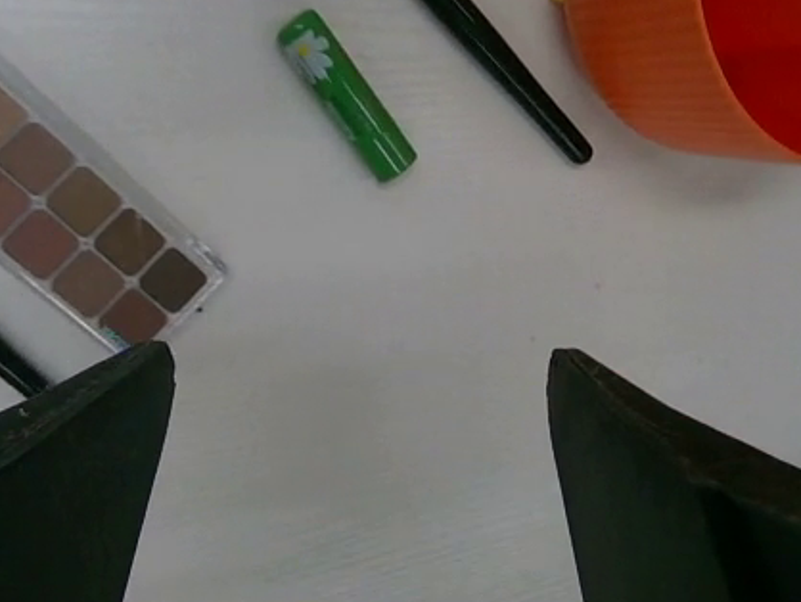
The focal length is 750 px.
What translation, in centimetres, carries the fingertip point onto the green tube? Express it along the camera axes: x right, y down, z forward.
(-2.1, -9.9, 11.6)

